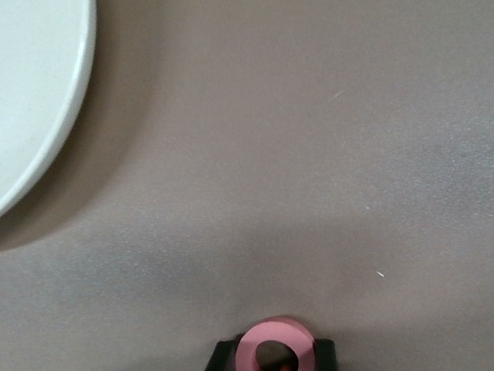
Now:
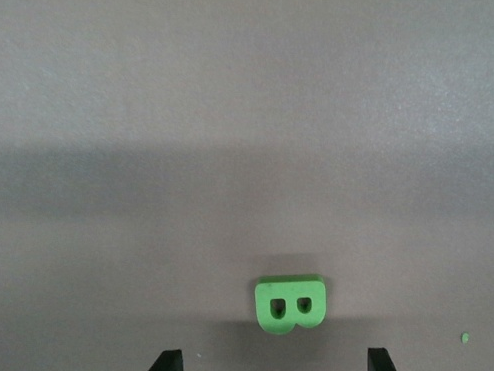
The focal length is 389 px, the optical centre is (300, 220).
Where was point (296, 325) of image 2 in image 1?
out of view
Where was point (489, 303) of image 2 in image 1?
out of view
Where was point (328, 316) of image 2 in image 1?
out of view
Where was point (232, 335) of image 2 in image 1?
out of view
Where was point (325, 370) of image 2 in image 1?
out of view
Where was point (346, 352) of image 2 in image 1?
out of view
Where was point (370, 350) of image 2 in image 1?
on the gripper
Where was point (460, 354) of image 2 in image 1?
out of view
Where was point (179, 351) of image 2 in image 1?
on the gripper
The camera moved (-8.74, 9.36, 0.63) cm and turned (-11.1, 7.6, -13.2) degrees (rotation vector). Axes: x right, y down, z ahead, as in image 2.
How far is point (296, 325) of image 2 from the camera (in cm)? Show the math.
Match in image 1: out of view, so can't triangulate
Depth by eye ≈ 18.0 cm
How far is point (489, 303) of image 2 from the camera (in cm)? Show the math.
Match in image 1: out of view, so can't triangulate
Depth by eye ≈ 17.9 cm
